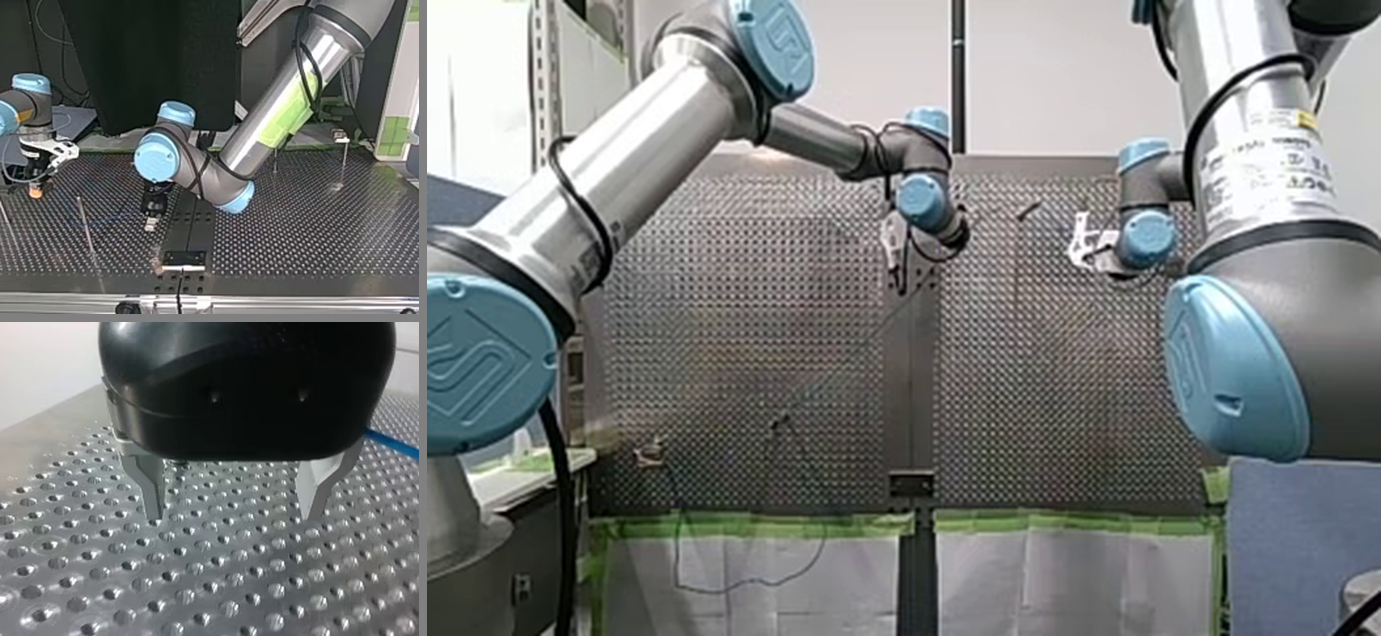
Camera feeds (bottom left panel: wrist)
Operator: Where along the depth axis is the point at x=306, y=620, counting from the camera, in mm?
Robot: Approximately 175 mm
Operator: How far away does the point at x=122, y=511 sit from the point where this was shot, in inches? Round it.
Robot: Approximately 9 in
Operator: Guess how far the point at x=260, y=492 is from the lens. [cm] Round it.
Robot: Approximately 28 cm
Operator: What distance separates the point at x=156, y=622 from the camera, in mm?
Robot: Approximately 160 mm
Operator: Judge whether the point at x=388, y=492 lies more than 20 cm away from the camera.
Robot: Yes
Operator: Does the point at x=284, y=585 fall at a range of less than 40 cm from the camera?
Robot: Yes
